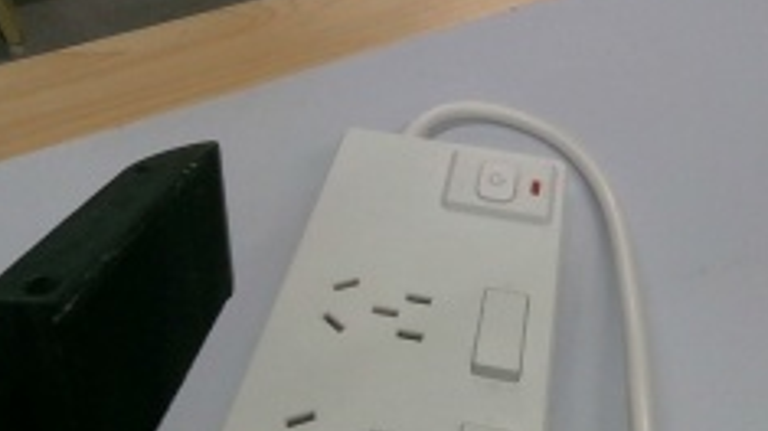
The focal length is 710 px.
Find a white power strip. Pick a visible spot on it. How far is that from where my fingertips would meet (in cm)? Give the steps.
Where the fingertips would meet: at (502, 181), depth ≈ 11.4 cm
White power strip: at (387, 429), depth ≈ 19.0 cm
Forward = object depth − fingertip depth = 19.0 − 11.4 = 7.6 cm
Right of the fingertips ≈ -2.4 cm
Down from the fingertips ≈ 7.2 cm
Total distance = √(forward² + right² + down²) = √(7.6² + (-2.4)² + 7.2²) = 10.7 cm
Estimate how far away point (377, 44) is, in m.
0.39
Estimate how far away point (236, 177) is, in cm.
28.5
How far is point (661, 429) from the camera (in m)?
0.22
